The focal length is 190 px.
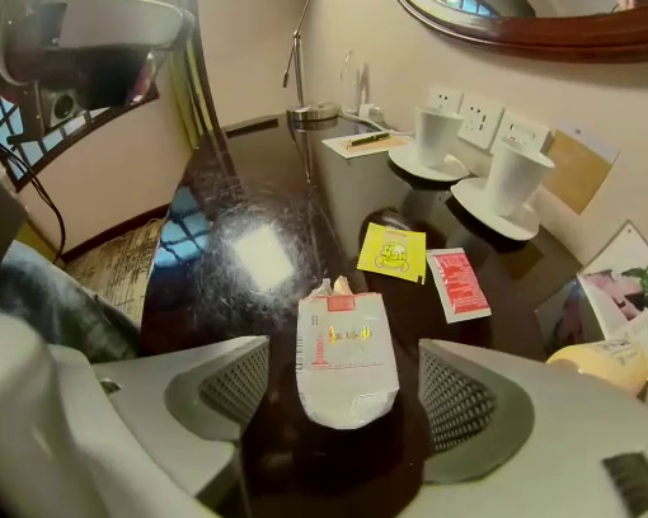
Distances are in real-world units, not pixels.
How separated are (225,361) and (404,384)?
0.377 feet

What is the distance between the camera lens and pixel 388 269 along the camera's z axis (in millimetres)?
174

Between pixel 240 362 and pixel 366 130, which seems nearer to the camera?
pixel 240 362

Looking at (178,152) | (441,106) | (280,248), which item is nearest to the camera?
(280,248)

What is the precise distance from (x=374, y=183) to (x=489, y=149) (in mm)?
248

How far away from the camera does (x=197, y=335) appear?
14.8 cm

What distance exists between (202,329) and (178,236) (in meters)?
0.15

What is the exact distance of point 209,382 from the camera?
67mm

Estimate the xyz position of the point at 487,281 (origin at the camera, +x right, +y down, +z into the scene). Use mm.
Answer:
(163, 26, 154)

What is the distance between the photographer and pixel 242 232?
221 mm

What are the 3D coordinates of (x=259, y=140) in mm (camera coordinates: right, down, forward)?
(-170, -299, 430)

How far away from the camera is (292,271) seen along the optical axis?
18.3cm

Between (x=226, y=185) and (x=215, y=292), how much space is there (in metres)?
0.20

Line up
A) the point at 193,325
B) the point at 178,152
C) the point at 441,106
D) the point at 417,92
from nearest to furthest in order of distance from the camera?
the point at 193,325 → the point at 441,106 → the point at 417,92 → the point at 178,152

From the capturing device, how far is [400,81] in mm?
365

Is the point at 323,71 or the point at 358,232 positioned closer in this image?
the point at 358,232

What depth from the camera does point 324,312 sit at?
0.14m

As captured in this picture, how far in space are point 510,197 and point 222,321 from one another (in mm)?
353

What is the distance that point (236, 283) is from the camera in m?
0.18

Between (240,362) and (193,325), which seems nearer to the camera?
(240,362)

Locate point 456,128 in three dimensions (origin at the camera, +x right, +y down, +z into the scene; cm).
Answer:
(20.3, -20.1, 21.6)

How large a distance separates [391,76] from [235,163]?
486 mm

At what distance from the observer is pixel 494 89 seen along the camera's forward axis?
18.3 cm
